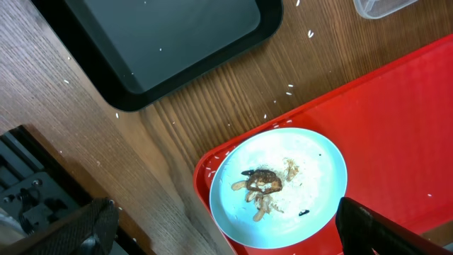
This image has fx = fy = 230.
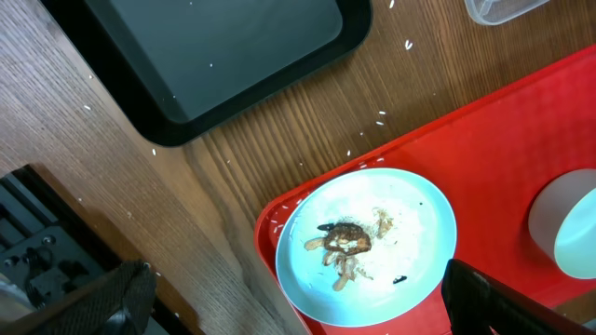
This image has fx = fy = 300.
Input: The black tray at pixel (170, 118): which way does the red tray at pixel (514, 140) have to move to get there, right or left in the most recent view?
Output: left
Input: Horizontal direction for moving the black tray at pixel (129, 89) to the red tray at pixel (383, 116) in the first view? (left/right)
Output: right
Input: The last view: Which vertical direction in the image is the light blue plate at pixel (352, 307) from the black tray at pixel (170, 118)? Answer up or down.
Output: down
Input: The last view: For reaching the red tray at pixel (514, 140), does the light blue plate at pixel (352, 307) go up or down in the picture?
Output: up
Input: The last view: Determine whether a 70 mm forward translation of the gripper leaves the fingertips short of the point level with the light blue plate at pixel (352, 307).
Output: Yes
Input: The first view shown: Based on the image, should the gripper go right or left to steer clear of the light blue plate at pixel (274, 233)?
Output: left
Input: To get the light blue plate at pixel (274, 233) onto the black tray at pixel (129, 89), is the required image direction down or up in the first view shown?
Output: up
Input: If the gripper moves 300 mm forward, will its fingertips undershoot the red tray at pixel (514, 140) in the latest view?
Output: No
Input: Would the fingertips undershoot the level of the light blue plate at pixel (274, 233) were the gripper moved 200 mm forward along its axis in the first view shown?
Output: No
